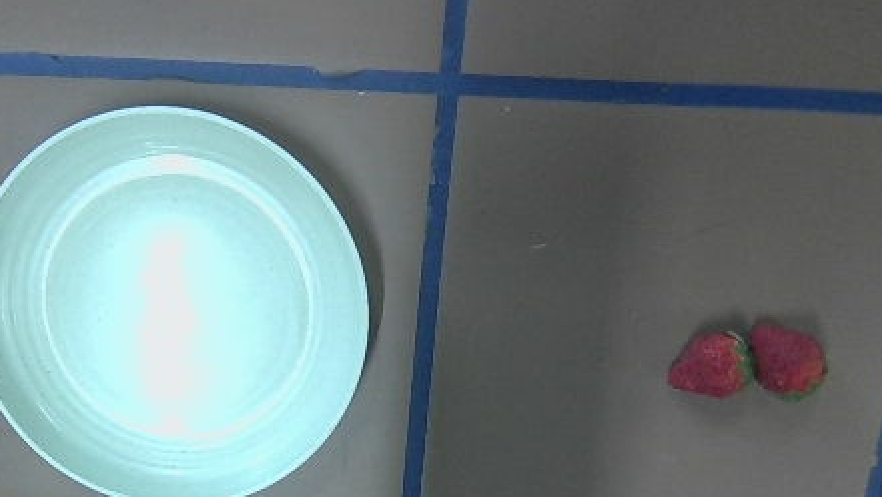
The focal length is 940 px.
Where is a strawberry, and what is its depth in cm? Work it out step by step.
Position in the image: (713, 368)
Endpoints: (711, 334), (711, 396)
Size in pixels = 396 - 334 = 62 px
Actual size ≈ 3.0 cm
Depth = focal length × actual size / size in pixels = 940 × 3.0 / 62 = 45.5 cm
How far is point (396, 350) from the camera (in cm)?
47.8
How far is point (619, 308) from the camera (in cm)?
46.5
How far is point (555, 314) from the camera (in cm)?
46.8
